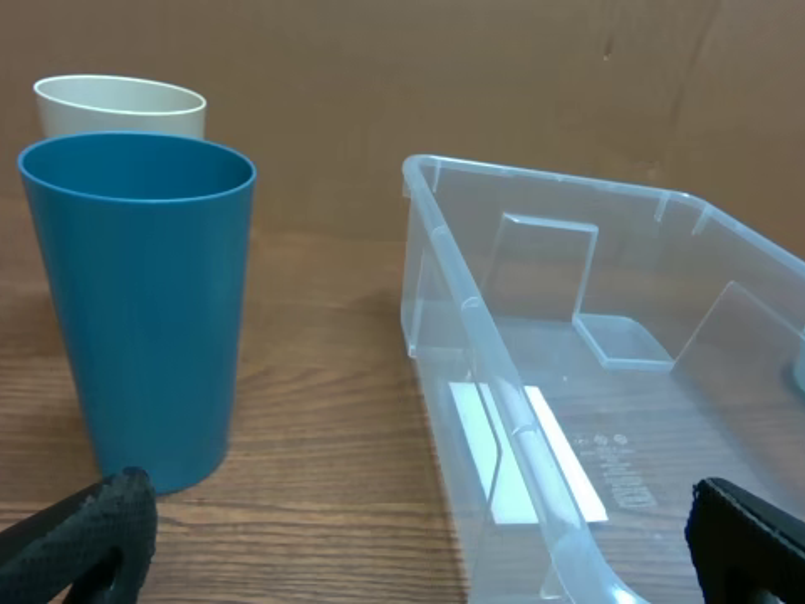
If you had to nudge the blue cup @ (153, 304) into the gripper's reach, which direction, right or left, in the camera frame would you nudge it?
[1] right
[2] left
[1] right
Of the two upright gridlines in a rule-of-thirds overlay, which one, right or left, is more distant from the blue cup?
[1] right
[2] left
[1] right
